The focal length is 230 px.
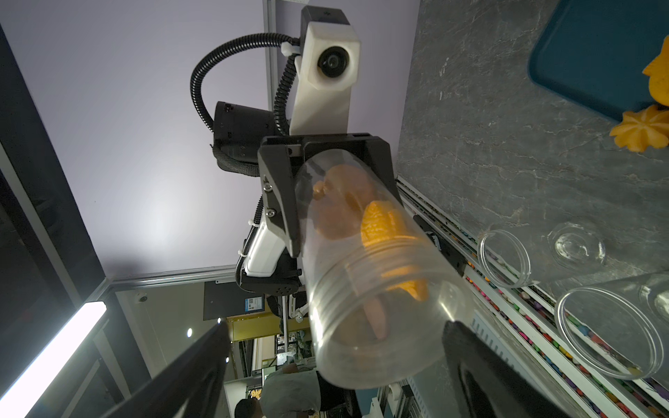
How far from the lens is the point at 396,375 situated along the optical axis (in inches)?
3.86

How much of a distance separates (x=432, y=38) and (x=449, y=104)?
0.17 metres

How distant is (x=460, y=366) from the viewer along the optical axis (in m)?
0.09

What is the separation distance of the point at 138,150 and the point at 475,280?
33.49 inches

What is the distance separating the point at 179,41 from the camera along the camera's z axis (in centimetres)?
54.6

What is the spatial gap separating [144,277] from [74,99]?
486mm

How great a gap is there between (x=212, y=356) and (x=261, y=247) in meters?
0.30

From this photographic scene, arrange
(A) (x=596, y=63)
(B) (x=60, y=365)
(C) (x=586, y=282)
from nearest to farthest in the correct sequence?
(A) (x=596, y=63) < (C) (x=586, y=282) < (B) (x=60, y=365)

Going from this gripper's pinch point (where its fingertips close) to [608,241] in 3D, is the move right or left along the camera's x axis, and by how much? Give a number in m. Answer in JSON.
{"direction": "right", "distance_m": 0.315}

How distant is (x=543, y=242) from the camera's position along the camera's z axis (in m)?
0.34

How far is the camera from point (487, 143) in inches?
16.64

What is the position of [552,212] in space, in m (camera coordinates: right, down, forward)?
(0.302, 0.012, 0.327)

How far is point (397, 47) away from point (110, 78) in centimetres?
70.9

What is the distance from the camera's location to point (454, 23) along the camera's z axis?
0.48 meters

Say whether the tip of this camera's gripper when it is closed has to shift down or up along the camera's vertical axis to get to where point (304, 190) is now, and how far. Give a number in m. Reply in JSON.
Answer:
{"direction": "up", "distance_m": 0.058}

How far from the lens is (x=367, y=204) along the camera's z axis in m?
0.12

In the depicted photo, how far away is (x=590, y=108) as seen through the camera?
0.887 feet

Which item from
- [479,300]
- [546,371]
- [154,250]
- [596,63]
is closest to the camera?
[596,63]

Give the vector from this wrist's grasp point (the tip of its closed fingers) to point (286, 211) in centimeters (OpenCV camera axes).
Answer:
(-3.1, -4.6, 4.8)

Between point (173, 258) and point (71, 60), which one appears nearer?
point (71, 60)

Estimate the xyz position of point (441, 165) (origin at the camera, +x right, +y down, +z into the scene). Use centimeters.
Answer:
(24.5, -8.2, 54.6)

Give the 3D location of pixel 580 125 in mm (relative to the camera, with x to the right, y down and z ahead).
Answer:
(304, -90, 291)

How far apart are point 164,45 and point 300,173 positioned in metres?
0.62

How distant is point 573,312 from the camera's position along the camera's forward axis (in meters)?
0.31

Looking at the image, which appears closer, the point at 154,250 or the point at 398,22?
the point at 398,22

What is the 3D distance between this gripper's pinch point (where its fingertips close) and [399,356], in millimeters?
27
